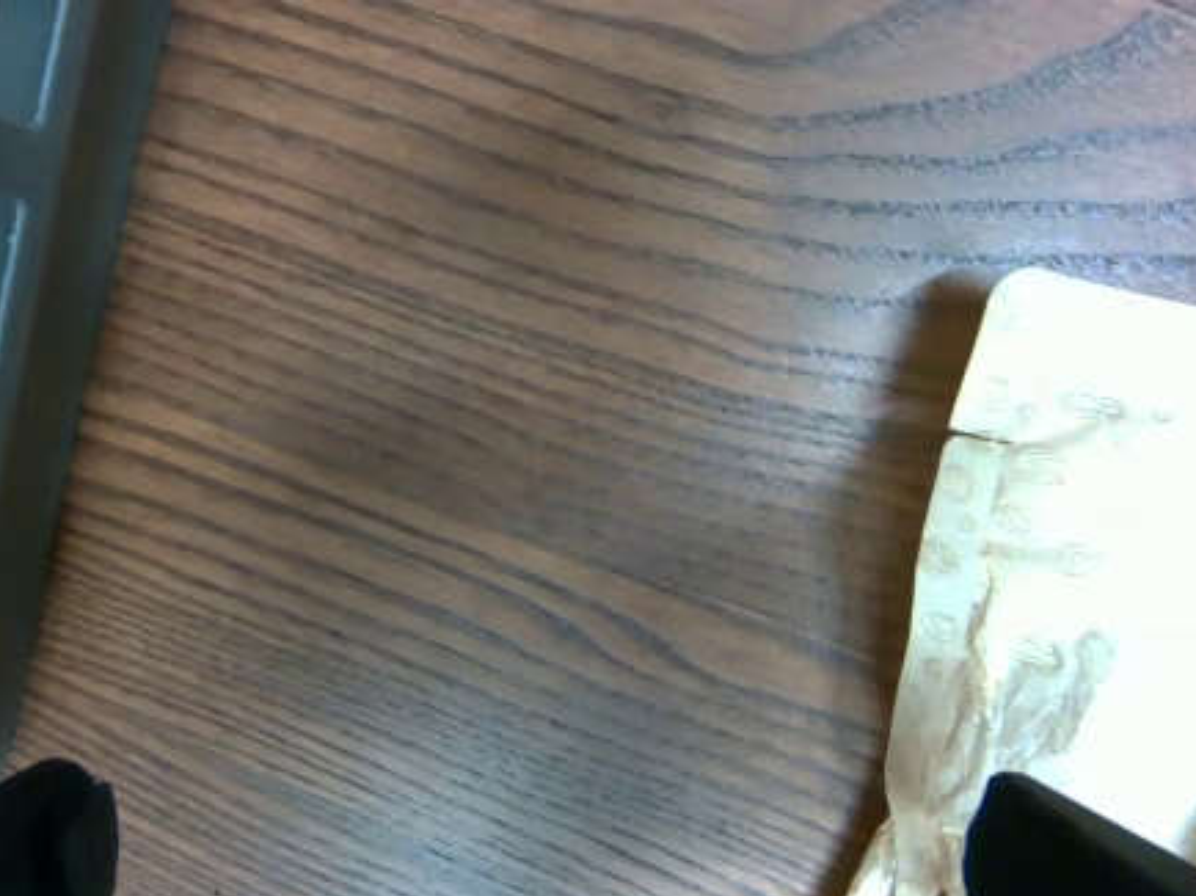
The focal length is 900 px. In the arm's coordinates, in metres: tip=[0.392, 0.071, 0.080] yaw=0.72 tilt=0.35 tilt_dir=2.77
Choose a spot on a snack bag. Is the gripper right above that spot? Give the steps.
Snack bag: at (1158, 652)
Going straight down, the gripper lands at: (593, 608)
Error right in the image ≈ 0.081 m
Error up in the image ≈ 0.010 m (measured parallel to the ground, though from here the point appears below the landing spot)
Image right, in the arm's axes = (cos(yaw), sin(yaw)) = (cos(0.72), sin(0.72)) = (0.752, 0.659)
Image up, in the arm's axes = (-sin(yaw), cos(yaw)) = (-0.659, 0.752)
Move = error right × image right + error up × image up = 0.081 × (0.752, 0.659) + 0.010 × (-0.659, 0.752) = (0.054, 0.061) m
Target = tip + move = (0.392, 0.071) + (0.054, 0.061) = (0.446, 0.132) m
Length of the move = √(0.054² + 0.061²) = 0.081 m
Lined up (within 0.02 m)? 0.081 ≥ 0.02, so no
